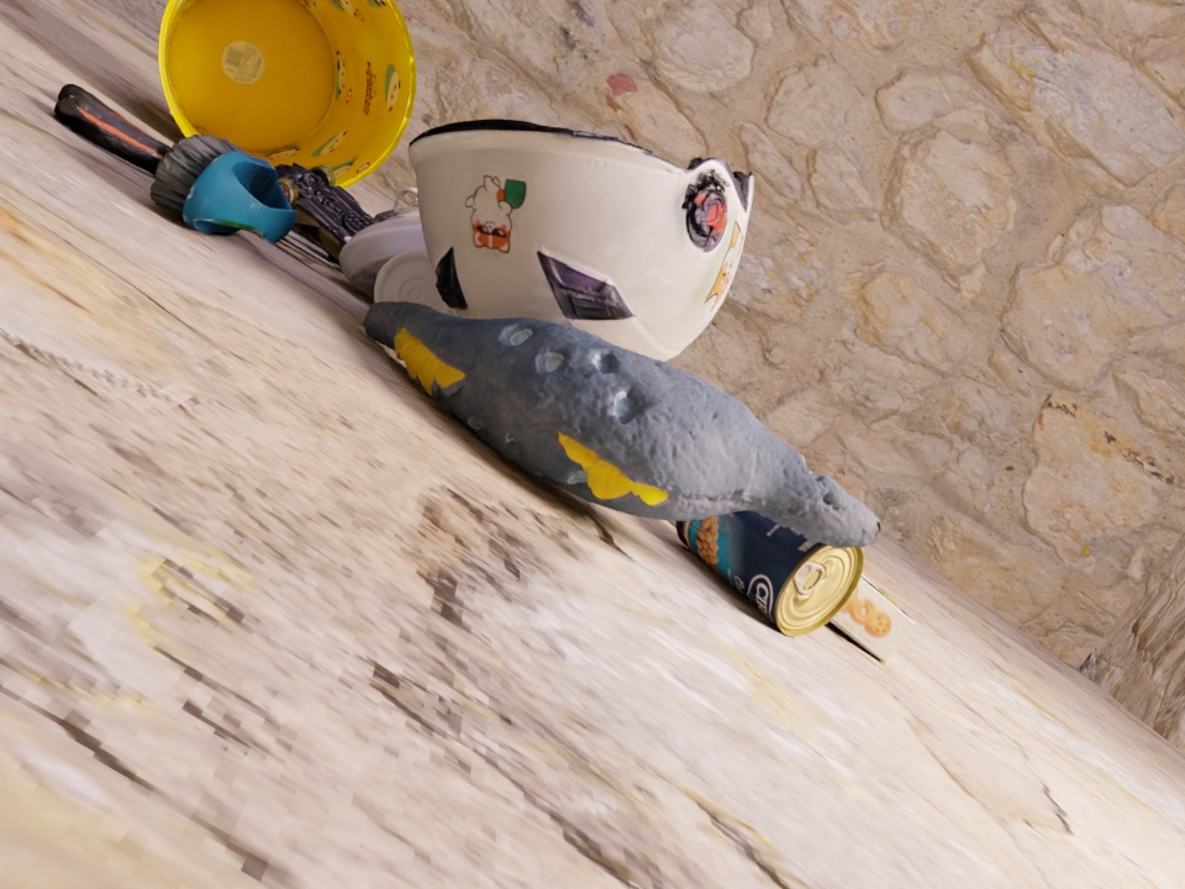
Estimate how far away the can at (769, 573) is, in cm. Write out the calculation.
Edge pixels: (676, 527), (856, 588)
Physical size ~ 12.8 cm
Apparent size = sqrt((856 - 676)**2 + (588 - 527)**2) = 190 px
Focal length ~ 1130 px
Distance from the camera = focal length * physical size / apparent size = 1130 * 12.8 / 190 = 76.1 cm
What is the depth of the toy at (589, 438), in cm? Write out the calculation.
Edge pixels: (364, 327), (879, 532)
Physical size ~ 33.1 cm
Apparent size = sqrt((879 - 364)**2 + (532 - 327)**2) = 554 px
Distance from the camera = focal length * physical size / apparent size = 1130 * 33.1 / 554 = 67.5 cm
